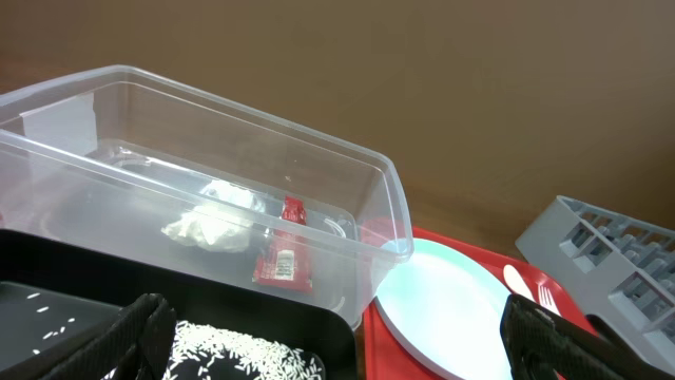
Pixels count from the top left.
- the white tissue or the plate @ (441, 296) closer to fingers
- the white tissue
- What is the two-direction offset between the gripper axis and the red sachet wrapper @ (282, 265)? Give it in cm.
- left: 4.2 cm and down: 9.2 cm
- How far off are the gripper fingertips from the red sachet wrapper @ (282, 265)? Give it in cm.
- approximately 16.9 cm
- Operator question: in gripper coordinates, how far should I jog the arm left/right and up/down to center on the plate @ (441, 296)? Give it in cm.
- right: 11.4 cm and down: 20.0 cm
